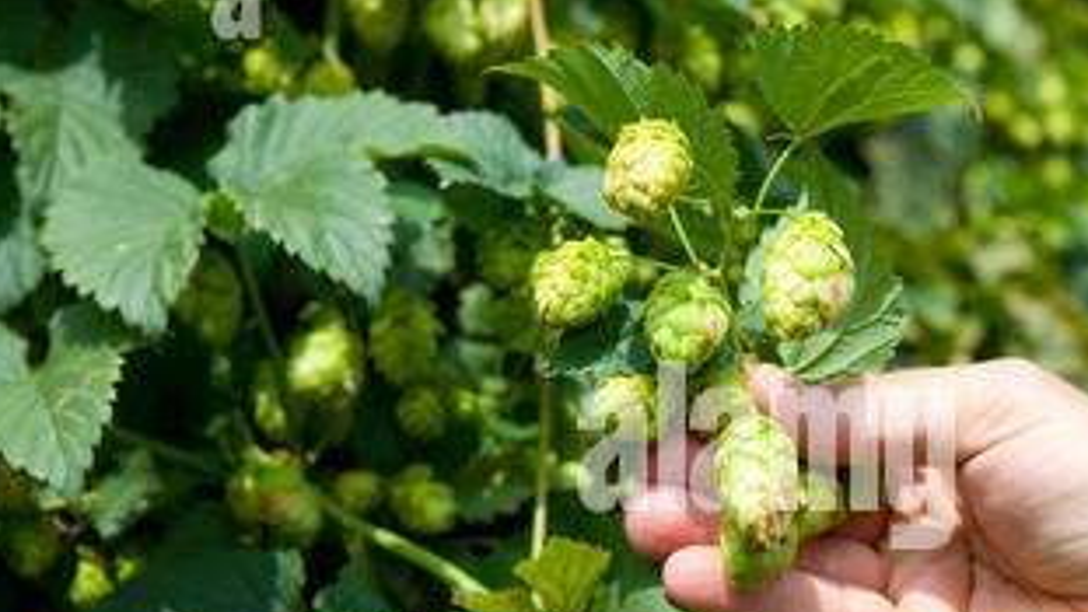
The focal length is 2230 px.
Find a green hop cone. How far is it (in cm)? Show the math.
Pixel: (757, 501)
Endpoints: (757, 417), (757, 585)
Size in the image = 585 - 417 = 168 px
Actual size ~ 4.3 cm
Distance from the camera = focal length * actual size / size in the image = 2230 * 4.3 / 168 = 57.1 cm
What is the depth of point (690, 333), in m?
0.565
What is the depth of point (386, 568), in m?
0.693
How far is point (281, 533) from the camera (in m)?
0.676
